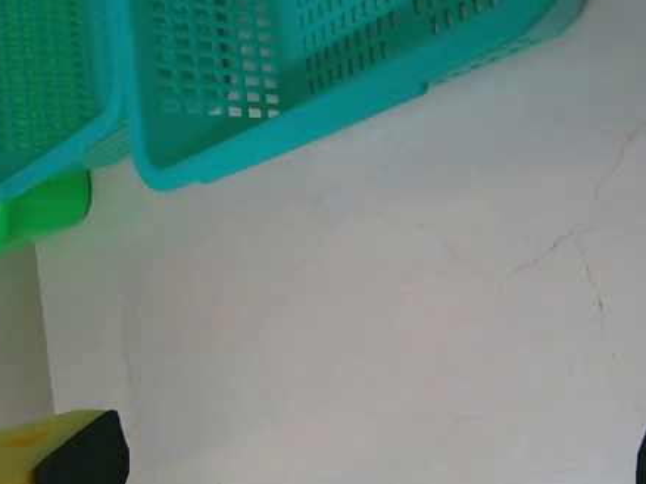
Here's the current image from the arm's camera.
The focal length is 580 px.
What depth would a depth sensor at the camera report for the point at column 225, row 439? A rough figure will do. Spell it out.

Four hundred sixty-five millimetres.

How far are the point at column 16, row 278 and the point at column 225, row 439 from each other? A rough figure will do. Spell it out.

Four hundred forty-two millimetres.

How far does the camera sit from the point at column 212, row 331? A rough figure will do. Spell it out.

Four hundred seventy-two millimetres.

